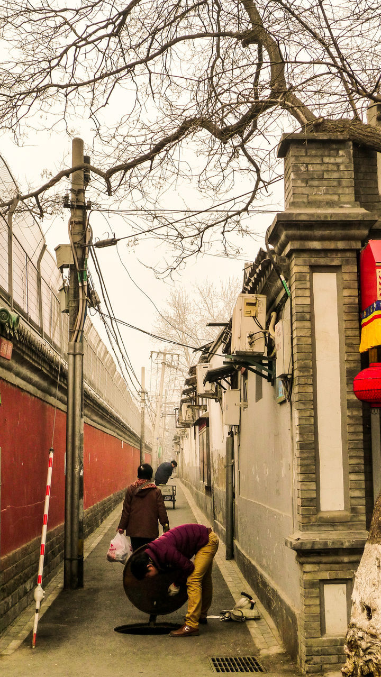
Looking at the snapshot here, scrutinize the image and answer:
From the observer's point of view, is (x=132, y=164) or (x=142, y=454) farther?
(x=142, y=454)

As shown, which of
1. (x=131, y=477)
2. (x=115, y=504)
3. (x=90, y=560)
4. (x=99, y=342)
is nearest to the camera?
(x=90, y=560)

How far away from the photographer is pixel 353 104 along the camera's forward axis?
6.62 m

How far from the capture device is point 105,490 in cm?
1970

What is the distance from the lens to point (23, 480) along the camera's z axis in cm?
784

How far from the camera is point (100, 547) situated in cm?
1309

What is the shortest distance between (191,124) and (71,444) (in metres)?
4.98

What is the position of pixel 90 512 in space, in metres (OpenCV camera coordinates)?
(-2.37, 4.15, 15.20)

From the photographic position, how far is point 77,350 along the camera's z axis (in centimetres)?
983

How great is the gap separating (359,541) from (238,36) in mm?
5237

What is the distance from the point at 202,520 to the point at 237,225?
448 inches

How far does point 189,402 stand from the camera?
29.1 metres

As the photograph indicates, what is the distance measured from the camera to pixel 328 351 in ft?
20.4

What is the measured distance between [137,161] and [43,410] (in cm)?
377

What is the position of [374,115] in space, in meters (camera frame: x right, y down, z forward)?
(2.03, -2.46, 7.04)

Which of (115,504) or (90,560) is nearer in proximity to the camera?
(90,560)

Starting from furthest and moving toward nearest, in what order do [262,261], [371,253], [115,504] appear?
[115,504], [262,261], [371,253]

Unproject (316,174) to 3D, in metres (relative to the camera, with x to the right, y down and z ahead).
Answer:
(1.29, -1.68, 6.57)

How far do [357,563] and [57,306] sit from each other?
7353 millimetres

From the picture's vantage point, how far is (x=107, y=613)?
25.6ft

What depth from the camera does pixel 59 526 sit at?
10.6 metres

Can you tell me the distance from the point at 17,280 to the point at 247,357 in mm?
3112

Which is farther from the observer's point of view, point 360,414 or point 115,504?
point 115,504
